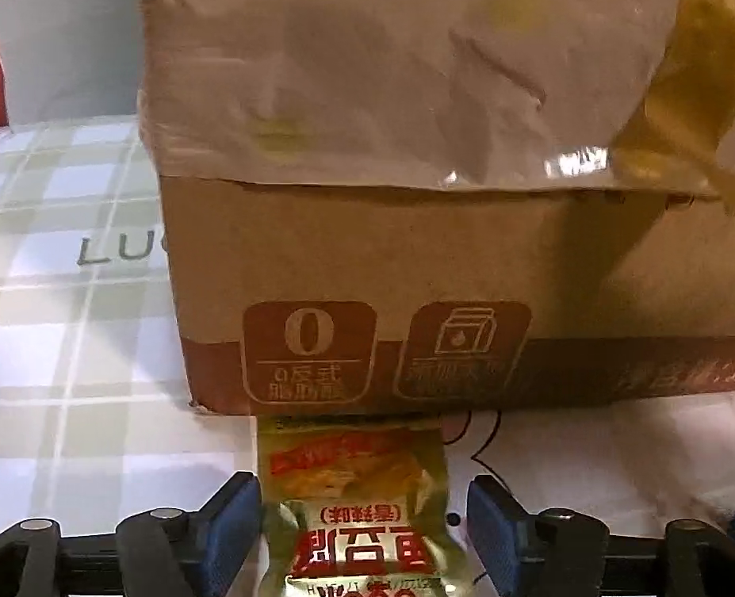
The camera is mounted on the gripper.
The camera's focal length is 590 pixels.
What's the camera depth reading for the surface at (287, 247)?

Approx. 14 centimeters

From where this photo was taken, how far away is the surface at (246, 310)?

Approx. 15 centimeters

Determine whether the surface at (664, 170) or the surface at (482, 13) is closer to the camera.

The surface at (482, 13)

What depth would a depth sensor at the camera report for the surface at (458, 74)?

Approx. 11 centimeters

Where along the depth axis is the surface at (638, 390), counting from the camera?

Approx. 20 centimeters

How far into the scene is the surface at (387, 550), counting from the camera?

Approx. 15 centimeters

